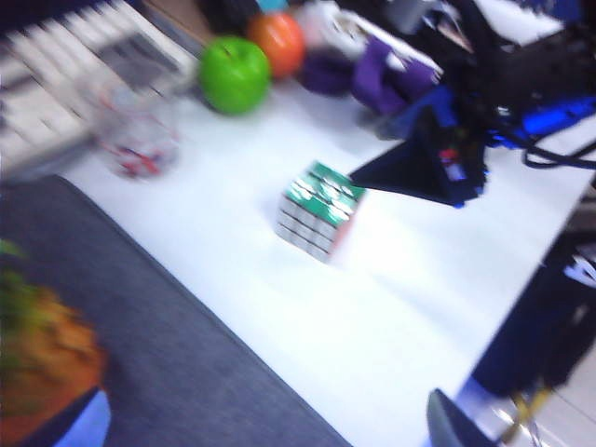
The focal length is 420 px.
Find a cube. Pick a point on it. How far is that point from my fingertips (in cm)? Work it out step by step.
Where the fingertips would meet: pixel (264, 394), depth: about 9.5 cm
Cube: pixel (319, 202), depth: about 36.3 cm
Forward = object depth - fingertip depth = 36.3 - 9.5 = 26.8 cm
Right of the fingertips: about 2.1 cm
Down from the fingertips: about -5.7 cm
Distance = sqrt(forward^2 + right^2 + down^2) = sqrt(26.8^2 + 2.1^2 + (-5.7)^2) = 27.5 cm
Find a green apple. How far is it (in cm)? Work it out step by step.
Position in the image: (235, 72)
Edge pixels: (227, 112), (241, 38)
Size in pixels = sqrt((241 - 227)^2 + (112 - 38)^2) = 75 px
Actual size: about 8.2 cm
Depth = focal length * actual size / size in pixels = 420 * 8.2 / 75 = 45.9 cm
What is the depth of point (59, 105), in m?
0.407
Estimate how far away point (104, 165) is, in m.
0.425
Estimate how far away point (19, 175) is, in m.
0.382
